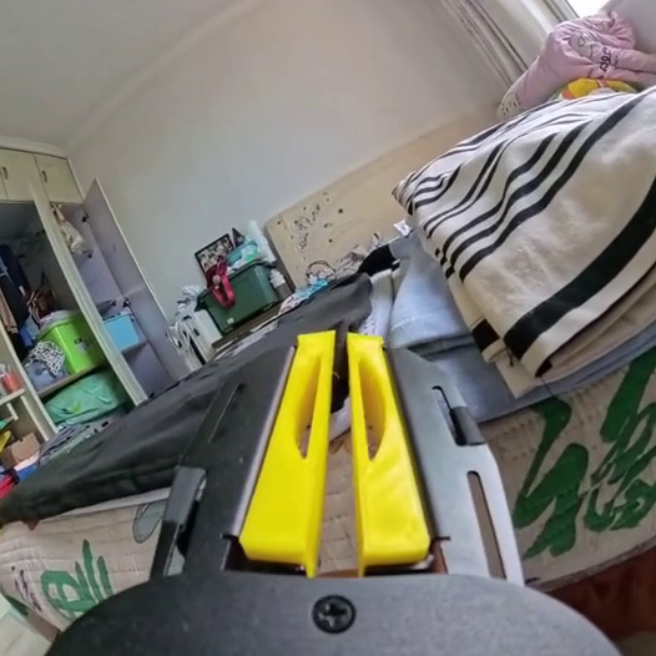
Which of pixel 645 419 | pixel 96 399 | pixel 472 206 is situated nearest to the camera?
pixel 645 419

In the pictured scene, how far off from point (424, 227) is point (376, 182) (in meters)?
2.58

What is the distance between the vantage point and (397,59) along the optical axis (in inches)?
92.03

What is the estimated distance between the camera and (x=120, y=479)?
0.824 ft

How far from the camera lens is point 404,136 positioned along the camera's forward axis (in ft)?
8.27

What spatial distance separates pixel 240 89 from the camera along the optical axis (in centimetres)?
256.4

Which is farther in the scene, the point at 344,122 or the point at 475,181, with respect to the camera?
the point at 344,122

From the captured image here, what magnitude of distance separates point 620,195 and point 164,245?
11.004ft

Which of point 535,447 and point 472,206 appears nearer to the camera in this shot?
point 535,447

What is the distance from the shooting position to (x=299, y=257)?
9.219ft

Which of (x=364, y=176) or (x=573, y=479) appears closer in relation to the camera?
(x=573, y=479)

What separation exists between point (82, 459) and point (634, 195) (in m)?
0.54

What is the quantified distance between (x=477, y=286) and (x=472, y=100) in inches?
117.71

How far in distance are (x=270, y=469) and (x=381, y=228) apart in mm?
2748

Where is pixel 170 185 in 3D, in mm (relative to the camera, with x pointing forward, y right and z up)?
(2842, -1402, 1277)

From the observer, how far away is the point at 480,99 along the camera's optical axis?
2330 mm

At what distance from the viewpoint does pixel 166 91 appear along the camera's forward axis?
2621mm

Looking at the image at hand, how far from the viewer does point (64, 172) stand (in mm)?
2782

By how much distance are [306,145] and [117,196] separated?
6.055ft

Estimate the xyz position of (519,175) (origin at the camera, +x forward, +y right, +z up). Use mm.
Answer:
(211, 131, 108)

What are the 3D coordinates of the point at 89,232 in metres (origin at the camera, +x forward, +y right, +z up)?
(2.991, -2.365, 0.968)

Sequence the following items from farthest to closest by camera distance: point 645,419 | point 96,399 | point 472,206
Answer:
point 96,399 → point 472,206 → point 645,419

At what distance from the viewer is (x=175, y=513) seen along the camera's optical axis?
63 mm
